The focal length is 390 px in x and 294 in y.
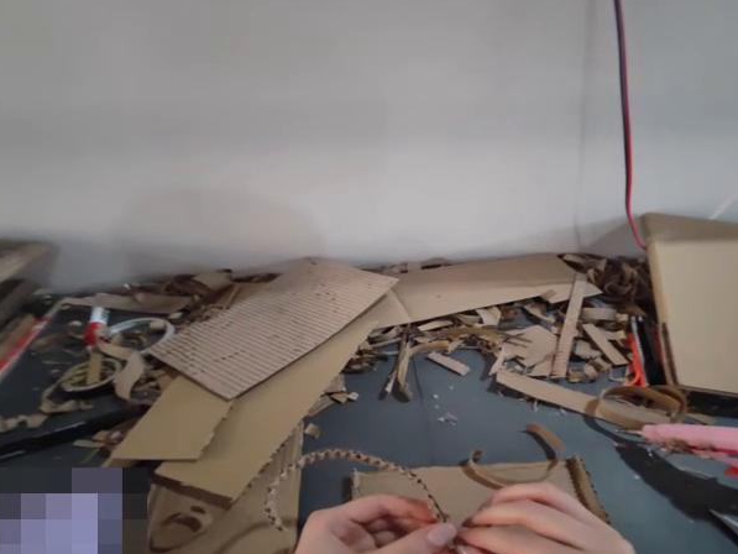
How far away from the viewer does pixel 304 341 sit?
1.363ft

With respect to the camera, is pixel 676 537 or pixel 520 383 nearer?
pixel 676 537

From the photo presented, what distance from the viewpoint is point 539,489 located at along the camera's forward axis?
17.8 centimetres

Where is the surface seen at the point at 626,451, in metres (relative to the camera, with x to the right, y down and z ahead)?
(0.219, 0.194, 0.276)

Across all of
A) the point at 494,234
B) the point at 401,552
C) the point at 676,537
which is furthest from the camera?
the point at 494,234

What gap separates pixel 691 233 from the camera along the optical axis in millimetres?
469

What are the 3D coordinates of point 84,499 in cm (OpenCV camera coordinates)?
(-19.2, 19.8, 25.5)

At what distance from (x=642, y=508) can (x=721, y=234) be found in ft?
1.482

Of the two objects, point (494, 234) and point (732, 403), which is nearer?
point (732, 403)

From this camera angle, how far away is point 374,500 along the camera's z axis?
20.4 cm

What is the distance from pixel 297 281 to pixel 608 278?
1.373 feet

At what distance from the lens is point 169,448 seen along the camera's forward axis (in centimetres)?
30.9

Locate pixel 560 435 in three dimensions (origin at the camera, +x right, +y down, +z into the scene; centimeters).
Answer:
(16.6, 18.1, 29.5)

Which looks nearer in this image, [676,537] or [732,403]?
[676,537]

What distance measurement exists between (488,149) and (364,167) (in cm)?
13.4

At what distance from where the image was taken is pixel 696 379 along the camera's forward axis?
30.4 cm

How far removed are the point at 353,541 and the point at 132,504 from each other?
15.8 centimetres

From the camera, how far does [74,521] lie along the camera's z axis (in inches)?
9.90

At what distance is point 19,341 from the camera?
516mm

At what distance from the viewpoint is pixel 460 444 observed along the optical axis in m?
0.301

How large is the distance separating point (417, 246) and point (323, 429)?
34.9cm

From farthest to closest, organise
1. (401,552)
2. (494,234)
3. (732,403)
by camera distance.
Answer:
(494,234), (732,403), (401,552)

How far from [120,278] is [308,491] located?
49.0 centimetres
